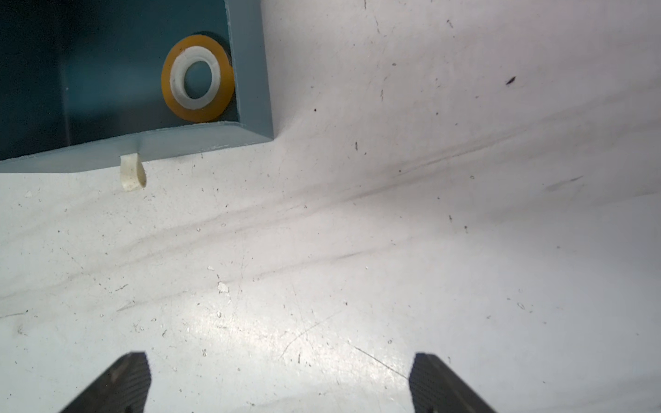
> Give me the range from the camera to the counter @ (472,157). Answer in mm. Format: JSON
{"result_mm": 189}
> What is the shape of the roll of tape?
A ring
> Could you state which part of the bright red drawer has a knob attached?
The drawer is dark blue-grey, not red; its knob is on the front.
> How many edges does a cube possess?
Twelve edges
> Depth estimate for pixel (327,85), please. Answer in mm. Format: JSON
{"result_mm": 198}
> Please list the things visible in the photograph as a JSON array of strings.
["drawer", "drawer knob", "roll of tape", "marble-patterned surface", "gripper fingers"]
